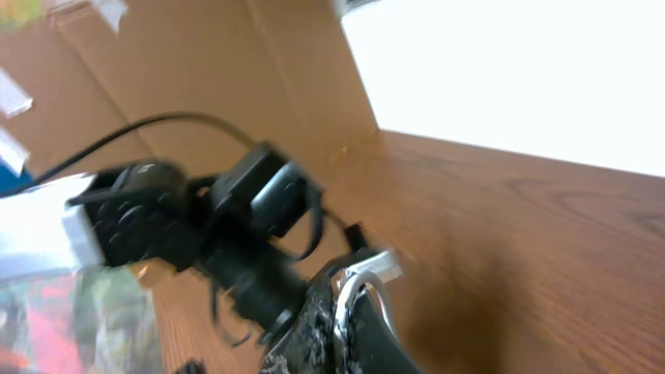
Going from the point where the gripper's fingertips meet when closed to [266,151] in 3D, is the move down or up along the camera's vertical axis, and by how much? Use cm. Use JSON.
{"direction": "up", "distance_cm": 6.2}

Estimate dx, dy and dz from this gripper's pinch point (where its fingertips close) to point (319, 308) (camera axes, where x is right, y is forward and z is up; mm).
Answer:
(-2, -15, 6)

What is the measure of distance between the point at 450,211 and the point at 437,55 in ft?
1.117

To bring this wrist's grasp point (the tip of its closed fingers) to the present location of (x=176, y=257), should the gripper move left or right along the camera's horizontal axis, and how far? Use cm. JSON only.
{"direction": "left", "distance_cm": 11.0}

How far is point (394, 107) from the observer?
96.2 centimetres

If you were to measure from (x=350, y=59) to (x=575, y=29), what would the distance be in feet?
1.915

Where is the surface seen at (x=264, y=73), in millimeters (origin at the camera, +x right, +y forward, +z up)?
(-169, 876, 293)

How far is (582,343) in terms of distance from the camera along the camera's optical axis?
38.4cm

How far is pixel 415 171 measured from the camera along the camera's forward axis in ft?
2.668

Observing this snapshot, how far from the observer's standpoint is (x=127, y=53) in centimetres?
72.3

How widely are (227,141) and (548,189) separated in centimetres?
72.5

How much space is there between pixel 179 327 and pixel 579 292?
2.297 ft

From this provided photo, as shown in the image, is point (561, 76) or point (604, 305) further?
point (561, 76)

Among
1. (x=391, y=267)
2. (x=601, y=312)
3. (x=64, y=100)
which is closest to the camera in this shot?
(x=391, y=267)

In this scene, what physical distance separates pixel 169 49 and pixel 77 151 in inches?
11.84

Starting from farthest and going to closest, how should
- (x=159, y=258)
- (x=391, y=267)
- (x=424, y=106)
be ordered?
1. (x=424, y=106)
2. (x=391, y=267)
3. (x=159, y=258)

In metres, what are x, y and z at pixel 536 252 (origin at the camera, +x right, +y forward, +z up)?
(0.310, 0.501, -0.101)

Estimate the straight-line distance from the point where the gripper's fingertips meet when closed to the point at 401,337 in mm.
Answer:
437

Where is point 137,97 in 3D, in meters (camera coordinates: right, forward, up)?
(-0.432, 0.753, 0.200)

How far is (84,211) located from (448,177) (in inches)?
26.66

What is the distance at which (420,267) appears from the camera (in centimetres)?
56.9

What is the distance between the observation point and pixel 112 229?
0.220m

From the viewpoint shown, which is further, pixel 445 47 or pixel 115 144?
pixel 115 144

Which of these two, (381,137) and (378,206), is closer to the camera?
(378,206)

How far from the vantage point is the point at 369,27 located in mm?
849

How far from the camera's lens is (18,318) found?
0.748 m

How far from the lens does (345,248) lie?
0.682 meters
